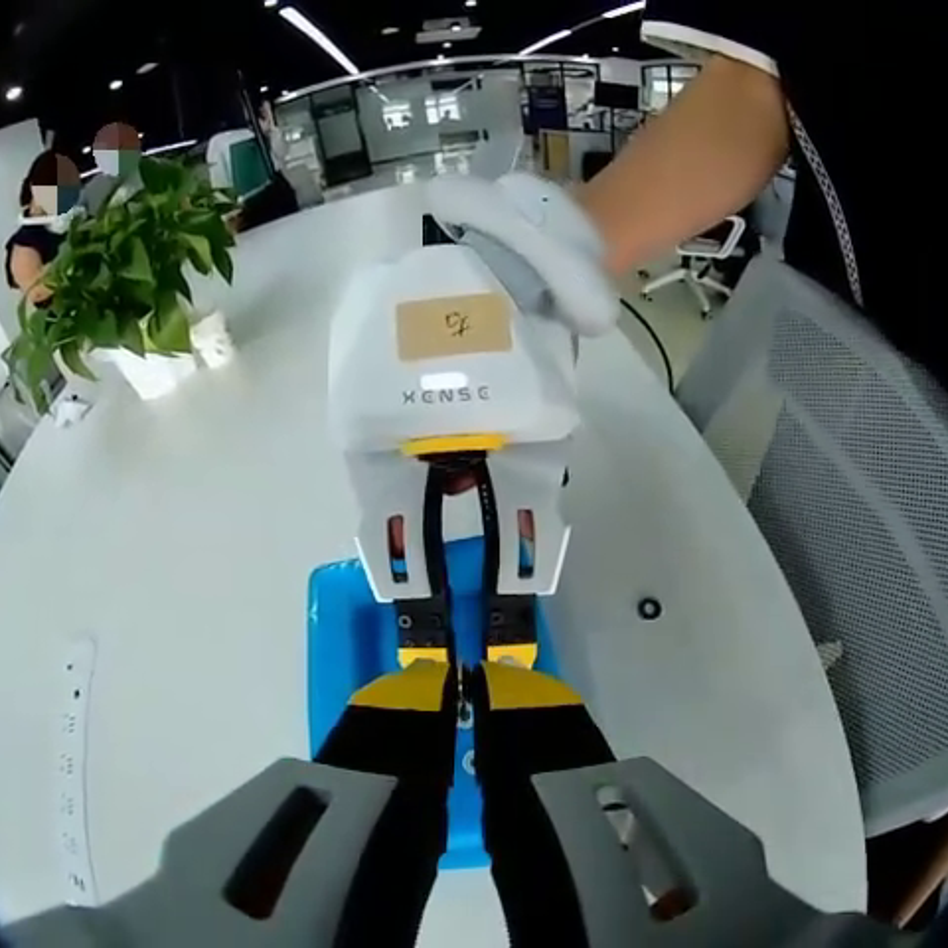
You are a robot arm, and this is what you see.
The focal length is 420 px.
Operator: How long is the tan label located at x=451, y=324 please?
[1] 47 mm
[2] 26 mm
Robot: 2
